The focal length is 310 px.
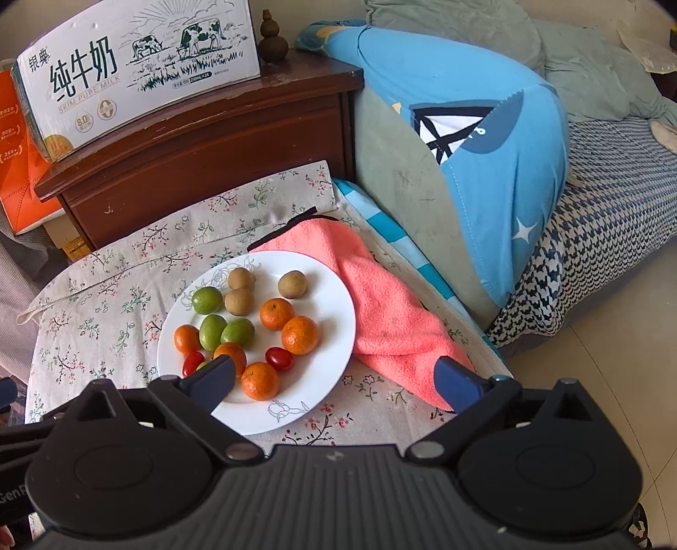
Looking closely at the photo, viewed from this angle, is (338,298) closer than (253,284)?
Yes

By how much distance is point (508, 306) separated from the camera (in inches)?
12.50

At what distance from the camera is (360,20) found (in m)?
0.52

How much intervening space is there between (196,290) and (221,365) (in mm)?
247

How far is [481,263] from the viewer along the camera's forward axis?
27.1 cm

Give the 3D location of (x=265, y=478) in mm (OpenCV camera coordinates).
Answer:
(-12, 35, 48)

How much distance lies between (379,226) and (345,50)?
270 millimetres

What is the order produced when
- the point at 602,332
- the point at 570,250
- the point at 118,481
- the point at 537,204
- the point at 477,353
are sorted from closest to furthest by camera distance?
1. the point at 118,481
2. the point at 537,204
3. the point at 477,353
4. the point at 570,250
5. the point at 602,332

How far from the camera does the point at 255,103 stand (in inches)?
13.32

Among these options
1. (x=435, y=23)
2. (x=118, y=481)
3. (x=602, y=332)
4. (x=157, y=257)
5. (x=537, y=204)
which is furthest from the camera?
(x=602, y=332)

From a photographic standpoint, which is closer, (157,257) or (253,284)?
(253,284)

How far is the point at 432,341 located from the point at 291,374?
121 mm

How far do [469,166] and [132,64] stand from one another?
428mm

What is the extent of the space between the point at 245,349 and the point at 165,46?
397mm

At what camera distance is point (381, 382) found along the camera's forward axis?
263mm

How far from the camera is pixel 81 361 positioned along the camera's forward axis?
0.29 metres

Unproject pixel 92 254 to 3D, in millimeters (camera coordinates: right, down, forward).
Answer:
(-366, -45, 373)

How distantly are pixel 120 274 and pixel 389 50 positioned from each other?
46.1cm

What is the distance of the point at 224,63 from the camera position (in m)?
0.33

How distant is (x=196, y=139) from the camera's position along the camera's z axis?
352 millimetres

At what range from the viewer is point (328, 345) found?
10.58 inches

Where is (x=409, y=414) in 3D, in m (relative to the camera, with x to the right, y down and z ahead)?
(0.063, 0.108, 0.241)

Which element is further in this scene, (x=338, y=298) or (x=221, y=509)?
(x=338, y=298)
